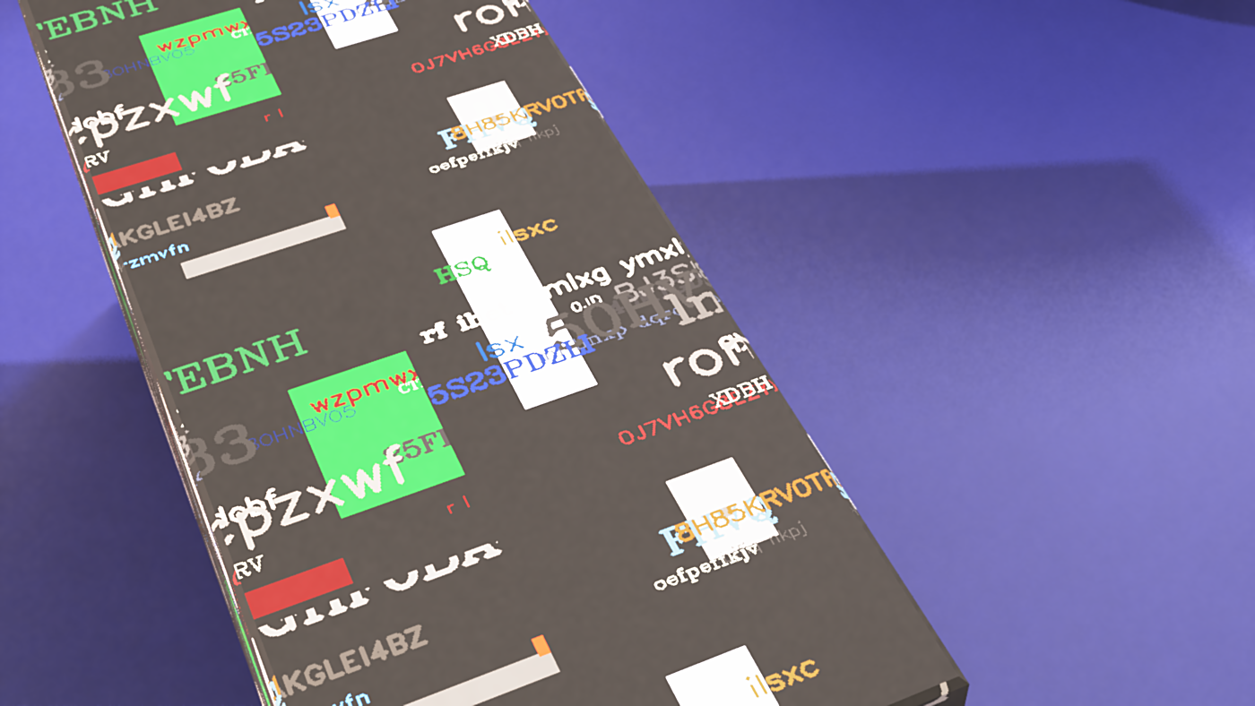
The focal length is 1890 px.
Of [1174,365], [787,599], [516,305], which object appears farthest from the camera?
[1174,365]

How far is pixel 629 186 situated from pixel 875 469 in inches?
3.91

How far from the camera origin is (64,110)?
237mm

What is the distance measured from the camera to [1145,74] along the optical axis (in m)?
0.369

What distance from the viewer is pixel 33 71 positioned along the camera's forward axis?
0.377 meters

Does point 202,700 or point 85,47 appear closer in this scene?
point 85,47

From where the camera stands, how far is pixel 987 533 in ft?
0.979

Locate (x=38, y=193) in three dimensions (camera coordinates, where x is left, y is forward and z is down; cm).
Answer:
(11.0, 35.4, -3.0)

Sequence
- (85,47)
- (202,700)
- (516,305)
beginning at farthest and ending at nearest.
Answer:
(202,700) → (85,47) → (516,305)

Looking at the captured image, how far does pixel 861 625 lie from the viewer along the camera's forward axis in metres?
0.184

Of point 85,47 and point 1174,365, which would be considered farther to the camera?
point 1174,365

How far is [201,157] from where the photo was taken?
0.230m

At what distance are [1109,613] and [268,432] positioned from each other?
0.145 metres

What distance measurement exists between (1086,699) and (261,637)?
0.141 m

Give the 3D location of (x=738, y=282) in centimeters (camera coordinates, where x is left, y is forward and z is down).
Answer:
(-2.0, 33.5, -1.2)

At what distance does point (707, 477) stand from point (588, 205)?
0.042 metres

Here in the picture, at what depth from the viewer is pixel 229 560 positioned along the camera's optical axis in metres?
0.191

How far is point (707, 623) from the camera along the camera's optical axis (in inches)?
7.28

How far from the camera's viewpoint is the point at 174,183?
0.227 meters

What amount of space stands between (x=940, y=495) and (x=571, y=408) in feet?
0.382

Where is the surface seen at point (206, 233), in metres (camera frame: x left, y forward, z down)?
(0.049, 0.222, -0.014)

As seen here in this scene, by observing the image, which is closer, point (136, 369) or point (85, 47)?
point (85, 47)

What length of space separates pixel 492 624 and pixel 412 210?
59mm
